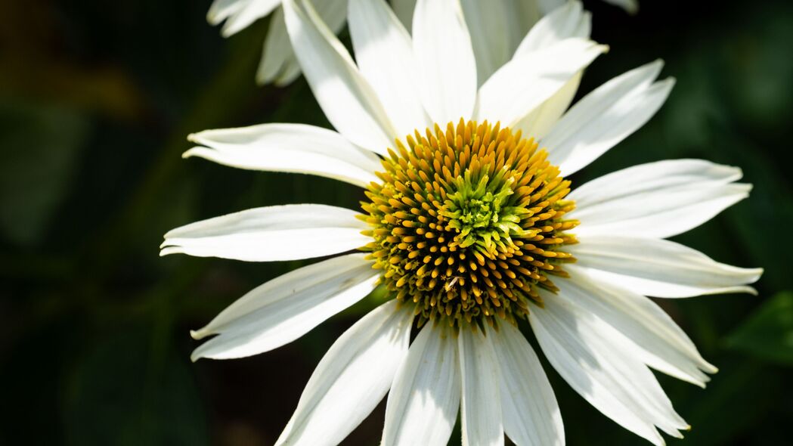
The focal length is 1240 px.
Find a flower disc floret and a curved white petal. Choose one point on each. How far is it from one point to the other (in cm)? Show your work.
Flower disc floret: at (469, 222), depth ≈ 18.6 cm
Curved white petal: at (270, 233), depth ≈ 18.1 cm
Offset in the image plane ≈ 3.0 cm
Depth offset = 18.6 − 18.1 = 0.5 cm
Distance = √(offset in the image plane² + depth offset²) = √(3.0² + 0.5²) = 3.0 cm
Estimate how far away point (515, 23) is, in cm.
20.6
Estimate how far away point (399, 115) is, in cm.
19.2
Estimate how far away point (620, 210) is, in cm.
19.2
